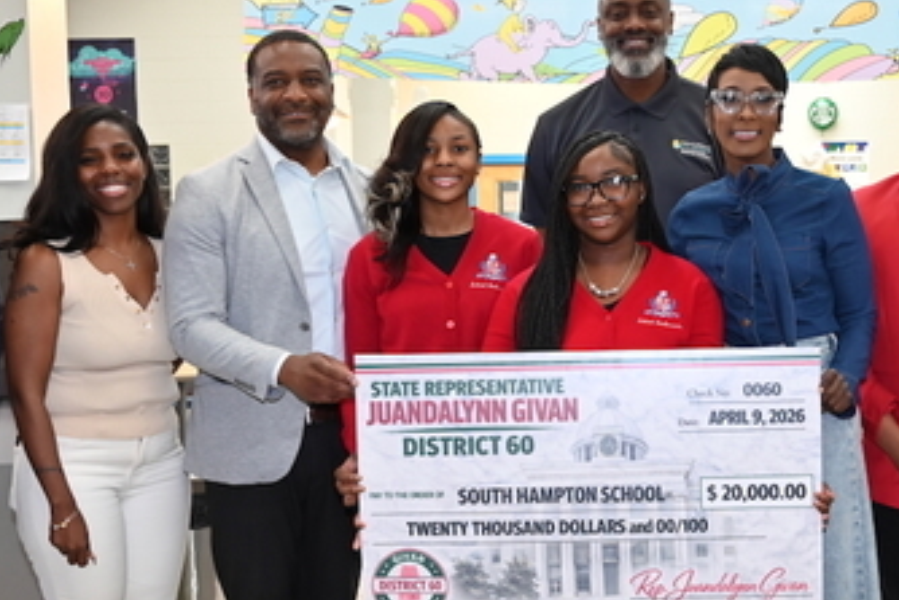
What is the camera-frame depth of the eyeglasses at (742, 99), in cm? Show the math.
Edge pixels: (708, 100), (784, 102)
True size across the view ≈ 14.9 cm
Size in pixels = √((784 − 708)² + (102 − 100)²) = 76 px
Focal length ≈ 1430 px
Distance from the camera = focal length × true size / size in pixels = 1430 × 14.9 / 76 = 280.4 cm
